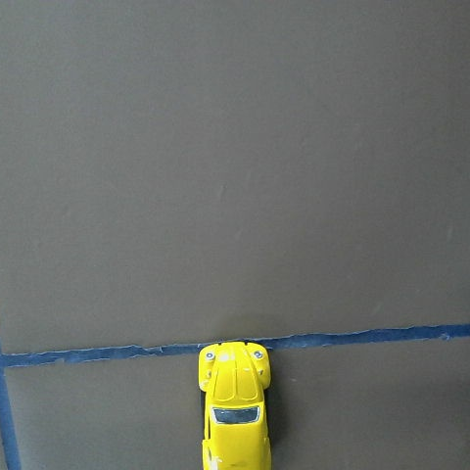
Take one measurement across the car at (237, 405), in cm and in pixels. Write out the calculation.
Real size ~ 4.2 cm
Endpoints: (202, 405), (264, 405)
Apparent size = 264 - 202 = 62 px
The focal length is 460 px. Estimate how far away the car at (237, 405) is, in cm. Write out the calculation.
Depth = focal length * real size / apparent size = 460 * 4.2 / 62 = 31.2 cm
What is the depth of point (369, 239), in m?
0.304
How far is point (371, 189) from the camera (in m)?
0.298
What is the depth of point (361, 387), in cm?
32.1
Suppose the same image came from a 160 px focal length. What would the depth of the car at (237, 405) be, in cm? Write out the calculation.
Depth = focal length * real size / apparent size = 160 * 4.2 / 62 = 10.8 cm
